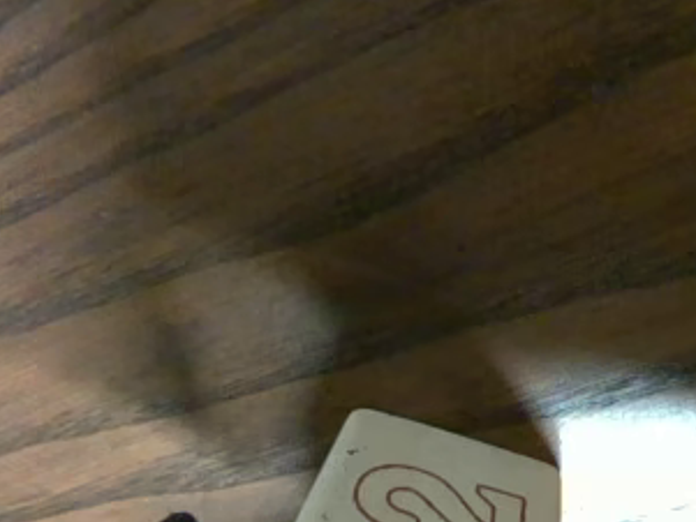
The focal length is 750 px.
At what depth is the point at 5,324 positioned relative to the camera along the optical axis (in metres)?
0.113

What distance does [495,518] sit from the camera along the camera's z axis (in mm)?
85

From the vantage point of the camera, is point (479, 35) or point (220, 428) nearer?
point (479, 35)

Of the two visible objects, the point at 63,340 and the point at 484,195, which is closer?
the point at 484,195

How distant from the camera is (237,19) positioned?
0.089m

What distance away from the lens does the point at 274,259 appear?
98 mm

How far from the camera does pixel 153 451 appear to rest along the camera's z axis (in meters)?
0.114

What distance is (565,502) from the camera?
9.8cm

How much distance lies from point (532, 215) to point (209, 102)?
0.041 metres

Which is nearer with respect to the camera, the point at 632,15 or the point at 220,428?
the point at 632,15

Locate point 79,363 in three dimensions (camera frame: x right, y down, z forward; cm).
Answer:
(-3.7, 1.5, 11.2)

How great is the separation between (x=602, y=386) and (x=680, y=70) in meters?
0.040

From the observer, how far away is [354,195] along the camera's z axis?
0.302ft

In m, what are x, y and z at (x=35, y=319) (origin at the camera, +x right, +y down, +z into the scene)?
(-0.042, 0.008, 0.112)

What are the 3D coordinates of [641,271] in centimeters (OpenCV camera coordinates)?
(3.5, 0.1, 8.5)

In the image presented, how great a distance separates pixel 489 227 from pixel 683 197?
0.074 ft

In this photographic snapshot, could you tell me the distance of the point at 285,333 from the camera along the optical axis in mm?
101

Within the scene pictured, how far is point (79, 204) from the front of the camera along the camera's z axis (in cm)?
10.3

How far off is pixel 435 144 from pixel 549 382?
0.109 ft

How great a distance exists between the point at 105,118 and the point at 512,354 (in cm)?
5.8
